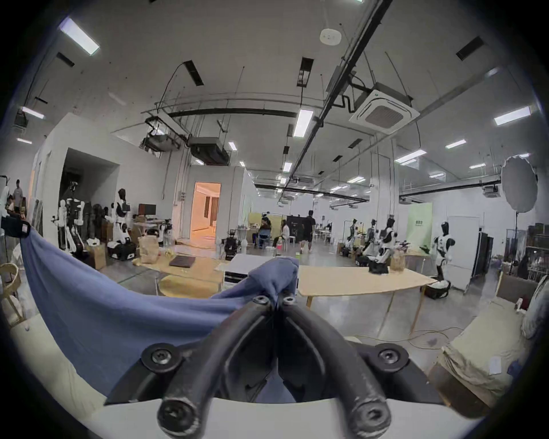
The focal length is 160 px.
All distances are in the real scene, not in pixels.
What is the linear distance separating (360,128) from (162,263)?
24.169 ft

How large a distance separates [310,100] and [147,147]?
5.773m

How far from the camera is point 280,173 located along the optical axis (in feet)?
29.580

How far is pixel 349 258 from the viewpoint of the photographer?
5.704 metres

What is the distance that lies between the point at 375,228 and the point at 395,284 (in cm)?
378.2

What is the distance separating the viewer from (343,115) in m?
4.767

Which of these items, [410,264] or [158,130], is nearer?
[410,264]

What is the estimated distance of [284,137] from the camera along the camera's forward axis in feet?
23.893

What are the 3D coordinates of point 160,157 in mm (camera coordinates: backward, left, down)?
(-5030, 4426, -2399)

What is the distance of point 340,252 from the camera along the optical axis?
6388 millimetres

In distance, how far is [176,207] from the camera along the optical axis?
5423mm

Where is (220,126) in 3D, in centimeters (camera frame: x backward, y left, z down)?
(-642.4, 249.5, -427.7)

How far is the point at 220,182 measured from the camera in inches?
237.29

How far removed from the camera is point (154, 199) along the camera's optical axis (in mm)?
4877

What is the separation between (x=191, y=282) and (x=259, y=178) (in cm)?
777.8

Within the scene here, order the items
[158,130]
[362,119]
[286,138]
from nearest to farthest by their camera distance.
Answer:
1. [362,119]
2. [158,130]
3. [286,138]

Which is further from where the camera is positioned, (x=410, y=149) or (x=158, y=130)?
(x=410, y=149)

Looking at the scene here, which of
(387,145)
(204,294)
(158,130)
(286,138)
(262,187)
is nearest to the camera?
(204,294)

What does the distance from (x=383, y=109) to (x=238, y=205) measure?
17.918 feet

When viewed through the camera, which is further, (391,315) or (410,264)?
(410,264)

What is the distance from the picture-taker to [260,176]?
8.819 meters

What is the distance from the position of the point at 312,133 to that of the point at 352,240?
423.1 cm

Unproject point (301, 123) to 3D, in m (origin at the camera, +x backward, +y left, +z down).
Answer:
(-3.232, -0.612, -2.166)
